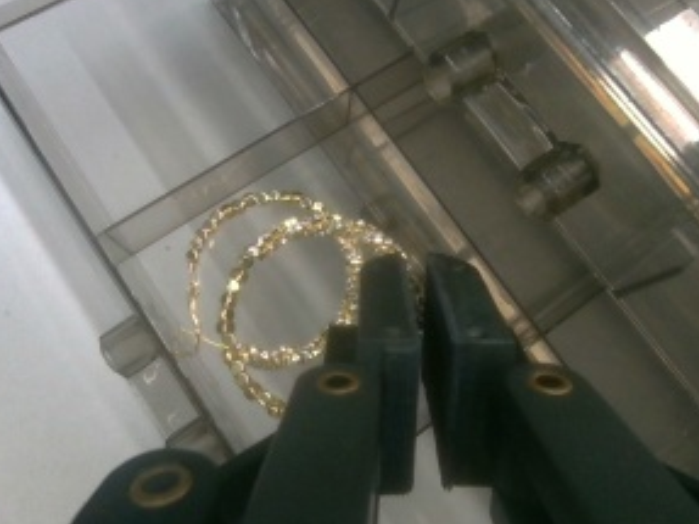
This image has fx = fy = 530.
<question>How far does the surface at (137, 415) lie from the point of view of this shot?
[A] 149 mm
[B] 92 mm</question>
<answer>[A] 149 mm</answer>
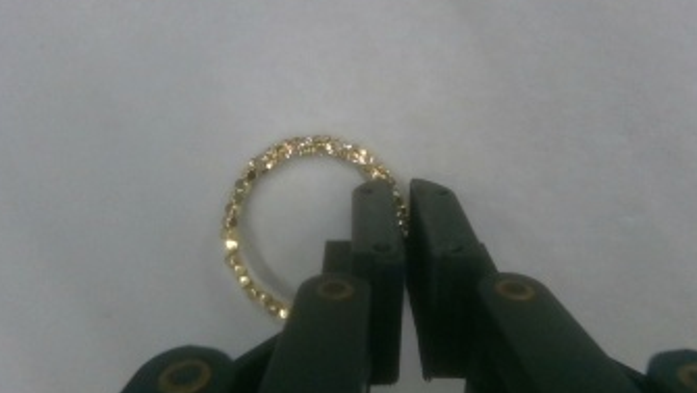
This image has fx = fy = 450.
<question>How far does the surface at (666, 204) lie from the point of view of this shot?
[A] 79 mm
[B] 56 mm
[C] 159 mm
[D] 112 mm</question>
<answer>[D] 112 mm</answer>
